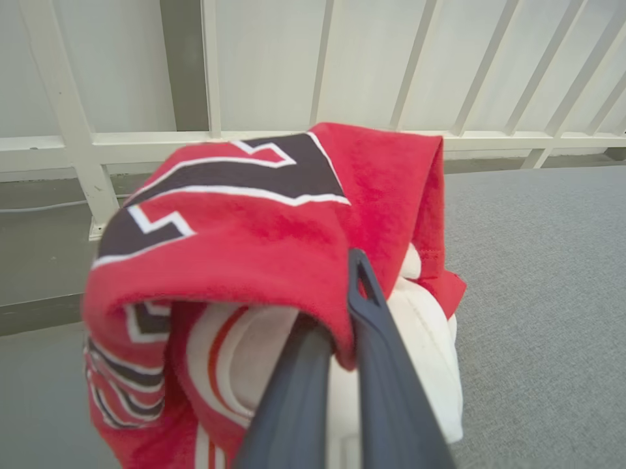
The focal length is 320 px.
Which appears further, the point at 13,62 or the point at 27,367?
the point at 13,62

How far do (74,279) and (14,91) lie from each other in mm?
380

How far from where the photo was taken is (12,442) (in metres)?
0.399

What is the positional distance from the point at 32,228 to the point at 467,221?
0.665 meters

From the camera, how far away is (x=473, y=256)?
251mm

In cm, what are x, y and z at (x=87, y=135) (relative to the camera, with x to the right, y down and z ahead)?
(-36.3, -16.0, 52.4)

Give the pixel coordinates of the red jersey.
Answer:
[241, 247]

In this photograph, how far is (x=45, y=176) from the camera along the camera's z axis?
0.637m

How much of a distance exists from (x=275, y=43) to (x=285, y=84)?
3.79 inches

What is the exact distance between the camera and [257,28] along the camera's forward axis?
0.686m

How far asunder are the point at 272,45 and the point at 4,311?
698mm

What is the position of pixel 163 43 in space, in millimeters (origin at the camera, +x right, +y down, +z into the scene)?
(-321, -411, 689)

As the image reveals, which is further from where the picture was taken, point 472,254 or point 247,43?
point 247,43

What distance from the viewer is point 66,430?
41.9 centimetres

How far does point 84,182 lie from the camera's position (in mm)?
576

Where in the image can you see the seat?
[599, 293]

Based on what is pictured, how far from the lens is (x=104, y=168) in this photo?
592 mm

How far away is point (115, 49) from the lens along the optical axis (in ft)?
2.200
